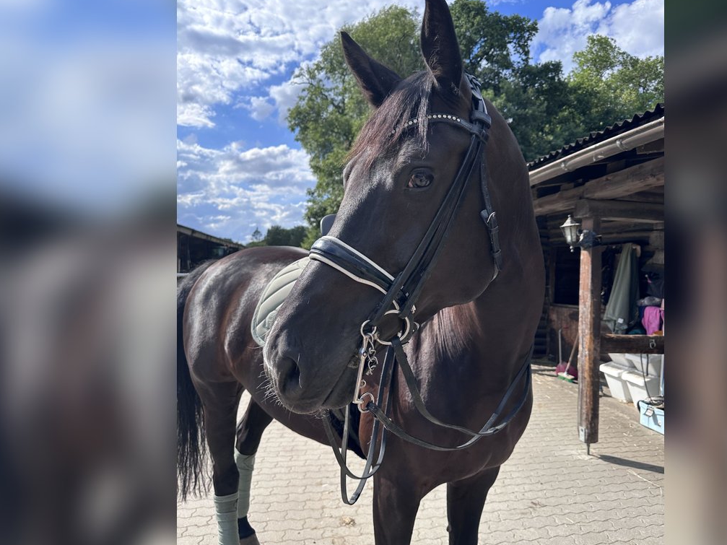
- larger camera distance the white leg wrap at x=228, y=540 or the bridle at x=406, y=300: The white leg wrap
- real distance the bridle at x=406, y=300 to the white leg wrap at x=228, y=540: 112.0 centimetres
